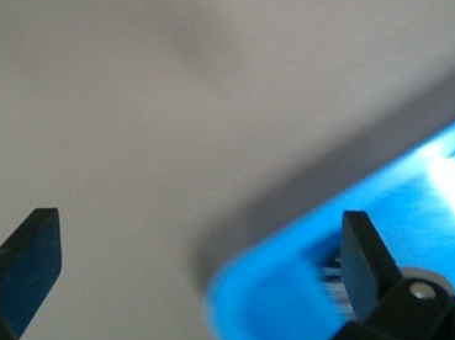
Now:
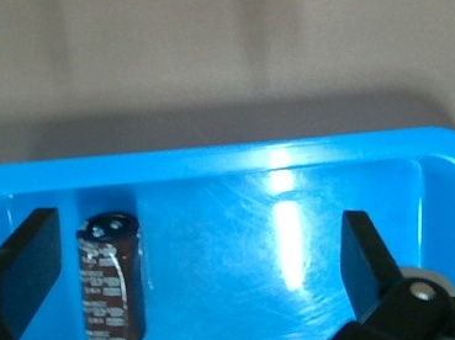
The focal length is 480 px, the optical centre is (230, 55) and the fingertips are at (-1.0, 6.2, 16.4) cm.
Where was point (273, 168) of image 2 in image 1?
[439, 162]
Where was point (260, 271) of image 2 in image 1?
out of view
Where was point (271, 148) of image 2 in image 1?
[431, 144]
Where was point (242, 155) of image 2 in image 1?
[410, 162]
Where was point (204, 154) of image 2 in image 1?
[382, 174]
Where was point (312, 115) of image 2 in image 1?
[446, 98]
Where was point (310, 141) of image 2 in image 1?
out of view
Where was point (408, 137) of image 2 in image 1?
out of view
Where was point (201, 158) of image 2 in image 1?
[381, 178]
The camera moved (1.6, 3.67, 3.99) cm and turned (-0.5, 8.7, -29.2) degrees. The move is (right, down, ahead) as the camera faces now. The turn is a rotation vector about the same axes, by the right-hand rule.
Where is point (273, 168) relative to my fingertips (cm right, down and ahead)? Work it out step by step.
Match in image 1: (439, 162)
Lens distortion: small
Without the rotation = (439, 162) rotated by (0.5, -8.7, 29.2) degrees = (287, 220)
Shift in y = 220 − 168 = 52 px
Pixels from centre = 220 − 55 = 165 px
Depth = (focal length × move down − pixels from centre × move ahead) ÷ shift = (480 × 3.67 − 165 × 3.99) ÷ 52 = (1761.6 − 658.35) ÷ 52 = 1103.25 ÷ 52 = 21.2 cm
Right of the camera = (x − centre x) × depth ÷ focal length = (273 − 230) × 21.2 ÷ 480 = 1.9 cm
Down from the camera = (y − centre y) × depth ÷ focal length = (168 − 55) × 21.2 ÷ 480 = 5.0 cm
From the fingertips = (right, down, depth) − fingertips = (1.9, 5.0, 21.2) − (-1.0, 6.2, 16.4) = (2.9, -1.2, 4.8) cm
Between the fingers? no
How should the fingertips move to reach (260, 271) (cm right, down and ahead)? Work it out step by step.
Match in image 1: out of view, so can't triangulate
Depth by eye ≈ 25.5 cm
Right of the camera = (x − centre x) × depth ÷ focal length = (260 − 230) × 25.5 ÷ 480 = 1.6 cm
Down from the camera = (y − centre y) × depth ÷ focal length = (271 − 55) × 25.5 ÷ 480 = 11.5 cm
From the fingertips = (right, down, depth) − fingertips = (1.6, 11.5, 25.5) − (-1.0, 6.2, 16.4) = (2.6, 5.3, 9.1) cm
Between the fingers? no
